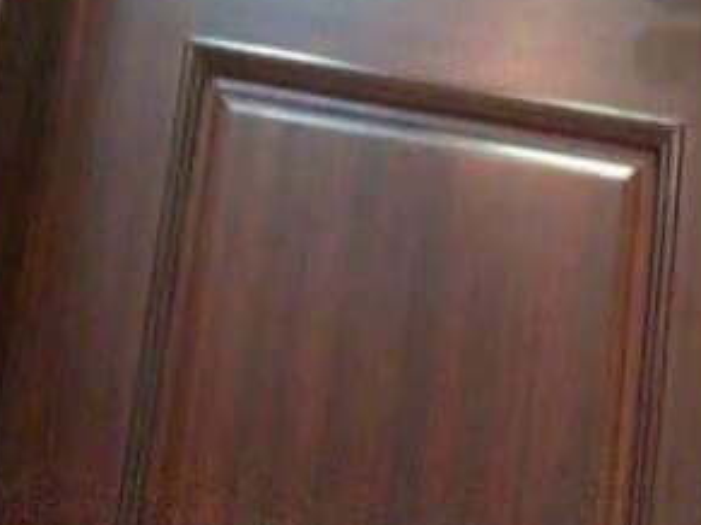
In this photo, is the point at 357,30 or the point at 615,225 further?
the point at 357,30

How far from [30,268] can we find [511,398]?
1.384 ft

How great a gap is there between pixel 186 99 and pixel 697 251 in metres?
0.458

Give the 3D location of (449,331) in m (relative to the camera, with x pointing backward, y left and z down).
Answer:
(-0.661, -0.087, 0.044)

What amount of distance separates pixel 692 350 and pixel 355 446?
0.957 ft

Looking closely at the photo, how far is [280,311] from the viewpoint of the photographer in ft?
2.216

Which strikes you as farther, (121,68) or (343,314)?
(121,68)

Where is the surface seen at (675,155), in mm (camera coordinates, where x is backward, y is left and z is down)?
(-666, -286, -70)

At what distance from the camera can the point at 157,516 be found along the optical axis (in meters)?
0.656

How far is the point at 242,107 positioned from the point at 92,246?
159 mm

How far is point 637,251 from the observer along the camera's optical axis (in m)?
0.656

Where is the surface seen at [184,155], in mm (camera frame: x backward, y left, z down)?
(-703, 144, -70)

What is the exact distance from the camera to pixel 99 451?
2.188 feet

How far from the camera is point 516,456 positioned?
0.639 m

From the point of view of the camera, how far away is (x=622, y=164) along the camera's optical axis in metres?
0.670

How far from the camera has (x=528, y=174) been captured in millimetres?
676

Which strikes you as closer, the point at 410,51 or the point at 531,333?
the point at 531,333

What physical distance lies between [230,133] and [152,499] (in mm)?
246

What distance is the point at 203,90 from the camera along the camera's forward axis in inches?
28.04

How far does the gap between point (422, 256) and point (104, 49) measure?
319 mm

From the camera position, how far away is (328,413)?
659 millimetres
